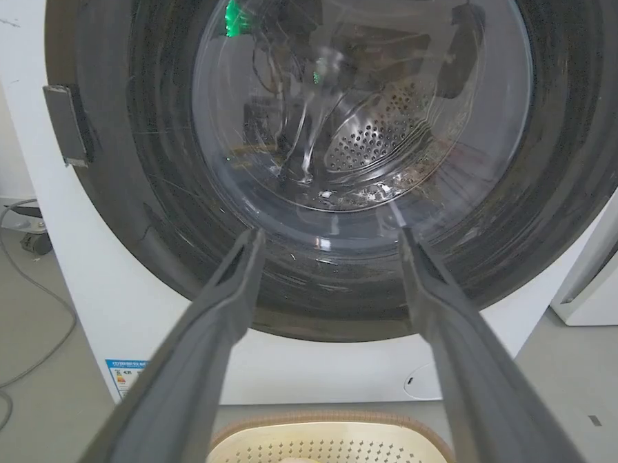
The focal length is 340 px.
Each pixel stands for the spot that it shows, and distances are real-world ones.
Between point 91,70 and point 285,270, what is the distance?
241 mm

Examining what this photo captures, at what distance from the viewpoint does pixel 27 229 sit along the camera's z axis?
853mm

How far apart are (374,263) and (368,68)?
20.3 cm

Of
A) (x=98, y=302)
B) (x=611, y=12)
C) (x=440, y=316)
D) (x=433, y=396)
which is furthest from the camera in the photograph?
(x=433, y=396)

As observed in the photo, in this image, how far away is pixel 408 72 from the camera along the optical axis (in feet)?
0.999

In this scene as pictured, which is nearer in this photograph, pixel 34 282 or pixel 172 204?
pixel 172 204

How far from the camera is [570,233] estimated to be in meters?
0.315

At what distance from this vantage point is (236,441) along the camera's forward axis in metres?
0.393

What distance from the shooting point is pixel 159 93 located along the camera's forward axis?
0.279 m

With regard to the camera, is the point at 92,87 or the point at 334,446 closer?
the point at 92,87

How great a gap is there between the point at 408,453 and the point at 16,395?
0.616 m

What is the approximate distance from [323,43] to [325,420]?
41.4cm

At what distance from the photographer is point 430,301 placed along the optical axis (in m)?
0.068

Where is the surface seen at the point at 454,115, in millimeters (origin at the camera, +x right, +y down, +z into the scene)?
(147, -119, 327)

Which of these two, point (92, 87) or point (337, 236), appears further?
point (337, 236)

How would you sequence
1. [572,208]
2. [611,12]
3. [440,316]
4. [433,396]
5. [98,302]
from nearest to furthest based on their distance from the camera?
[440,316] < [611,12] < [572,208] < [98,302] < [433,396]

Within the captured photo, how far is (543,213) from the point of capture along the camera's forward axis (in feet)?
1.026

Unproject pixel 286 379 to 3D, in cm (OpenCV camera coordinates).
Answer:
(-3.3, 21.5, 49.9)

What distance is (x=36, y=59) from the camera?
0.264 m

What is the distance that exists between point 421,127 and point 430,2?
11.4 centimetres

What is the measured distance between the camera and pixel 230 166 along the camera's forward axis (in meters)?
0.345

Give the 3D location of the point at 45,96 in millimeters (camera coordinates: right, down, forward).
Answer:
(-195, -100, 252)

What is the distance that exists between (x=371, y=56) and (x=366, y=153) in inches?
3.80
